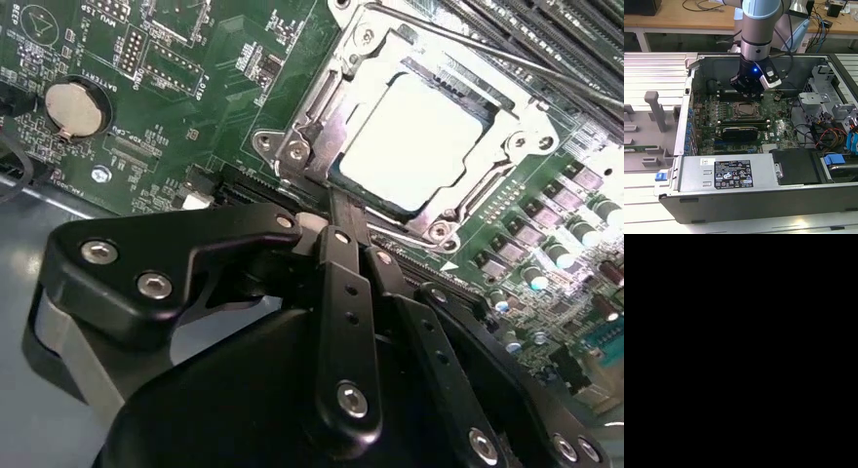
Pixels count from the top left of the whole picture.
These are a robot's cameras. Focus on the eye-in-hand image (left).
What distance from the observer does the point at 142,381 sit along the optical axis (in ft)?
0.21

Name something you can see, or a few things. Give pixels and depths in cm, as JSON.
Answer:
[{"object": "coin battery", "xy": [73, 107], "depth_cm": 14.0}, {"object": "cpu", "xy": [420, 136], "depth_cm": 14.2}]

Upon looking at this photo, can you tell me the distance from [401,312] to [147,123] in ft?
0.39

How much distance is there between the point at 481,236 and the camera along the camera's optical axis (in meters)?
0.17

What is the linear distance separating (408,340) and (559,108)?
0.12m

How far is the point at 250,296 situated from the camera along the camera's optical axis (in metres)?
0.11

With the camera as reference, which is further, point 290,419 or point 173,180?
point 173,180

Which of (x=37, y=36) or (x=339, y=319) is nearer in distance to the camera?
(x=339, y=319)

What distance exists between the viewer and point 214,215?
0.10 meters

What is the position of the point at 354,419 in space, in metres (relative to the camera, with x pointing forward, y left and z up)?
(0.060, -0.007, -0.029)

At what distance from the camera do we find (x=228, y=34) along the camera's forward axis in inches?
5.21

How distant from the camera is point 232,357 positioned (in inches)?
2.73

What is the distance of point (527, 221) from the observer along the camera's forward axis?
0.17 m

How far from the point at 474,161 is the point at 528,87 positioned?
3.2cm

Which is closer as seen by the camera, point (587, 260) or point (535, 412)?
point (535, 412)

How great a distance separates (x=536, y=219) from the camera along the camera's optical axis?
6.35 inches

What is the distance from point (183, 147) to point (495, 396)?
0.445 feet

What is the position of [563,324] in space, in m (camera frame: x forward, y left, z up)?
(0.204, -0.135, -0.049)
